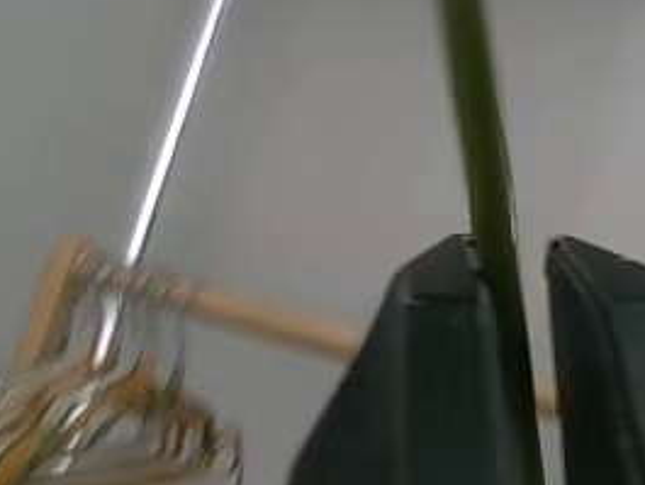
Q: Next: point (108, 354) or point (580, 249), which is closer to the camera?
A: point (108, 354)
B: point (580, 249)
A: B: point (580, 249)
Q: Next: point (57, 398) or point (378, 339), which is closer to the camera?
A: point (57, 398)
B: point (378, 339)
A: B: point (378, 339)
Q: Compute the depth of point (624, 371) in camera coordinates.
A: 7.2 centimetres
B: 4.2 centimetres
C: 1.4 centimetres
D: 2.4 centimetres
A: A: 7.2 centimetres
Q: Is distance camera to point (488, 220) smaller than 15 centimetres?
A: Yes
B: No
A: A: Yes
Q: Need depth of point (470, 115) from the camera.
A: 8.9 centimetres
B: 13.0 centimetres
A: A: 8.9 centimetres
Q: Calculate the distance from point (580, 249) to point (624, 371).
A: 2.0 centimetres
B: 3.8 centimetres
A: A: 2.0 centimetres
